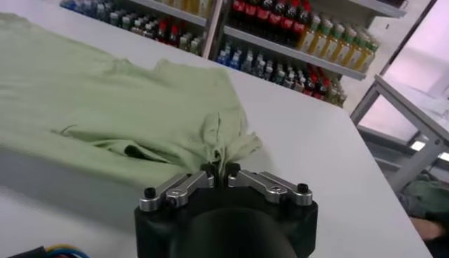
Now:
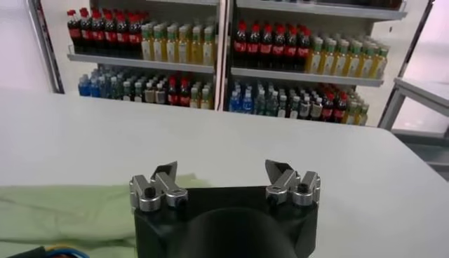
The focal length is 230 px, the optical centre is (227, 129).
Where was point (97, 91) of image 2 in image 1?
hidden
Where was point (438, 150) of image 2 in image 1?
[398, 155]
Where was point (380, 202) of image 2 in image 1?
[308, 158]
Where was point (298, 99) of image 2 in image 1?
[283, 74]
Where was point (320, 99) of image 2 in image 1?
[303, 80]
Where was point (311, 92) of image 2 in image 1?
[297, 71]
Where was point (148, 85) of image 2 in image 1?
[136, 22]
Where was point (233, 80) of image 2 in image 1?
[225, 40]
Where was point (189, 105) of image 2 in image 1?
hidden
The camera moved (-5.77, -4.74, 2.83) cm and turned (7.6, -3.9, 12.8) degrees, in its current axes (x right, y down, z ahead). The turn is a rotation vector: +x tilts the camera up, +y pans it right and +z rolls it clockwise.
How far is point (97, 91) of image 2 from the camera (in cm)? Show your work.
Same point in image 1: hidden, so can't triangulate
Depth: about 147.7 cm
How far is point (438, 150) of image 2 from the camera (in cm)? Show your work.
Same point in image 1: (398, 155)
Lens distortion: small
Without the rotation = (398, 155) rotated by (-7.6, 3.9, -12.8) degrees = (431, 145)
Parallax in x = 431 - 438 = -7 px, too small to triangulate
Depth: about 205.6 cm
